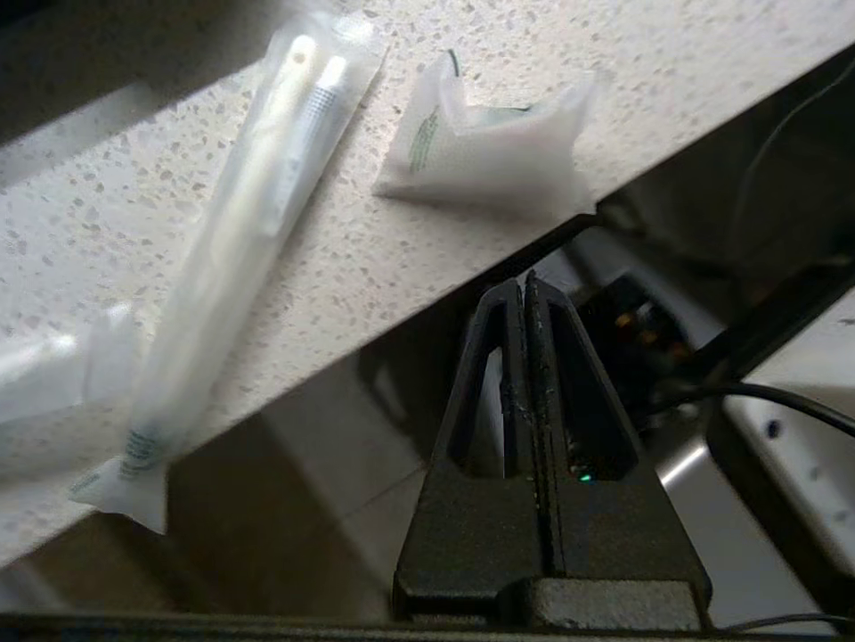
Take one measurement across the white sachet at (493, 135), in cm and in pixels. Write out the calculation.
True size ≈ 7.5 cm
Edge pixels: (402, 122), (574, 147)
Size in the image = √((574 - 402)² + (147 - 122)²) = 174 px
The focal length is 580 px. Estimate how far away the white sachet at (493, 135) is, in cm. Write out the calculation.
Depth = focal length · true size / size in the image = 580 · 7.5 / 174 = 25.0 cm
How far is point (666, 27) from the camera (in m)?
0.26
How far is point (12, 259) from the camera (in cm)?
21.7
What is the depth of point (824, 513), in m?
0.31
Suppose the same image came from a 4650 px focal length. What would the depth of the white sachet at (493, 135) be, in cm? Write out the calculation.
Depth = focal length · true size / size in the image = 4650 · 7.5 / 174 = 200.4 cm
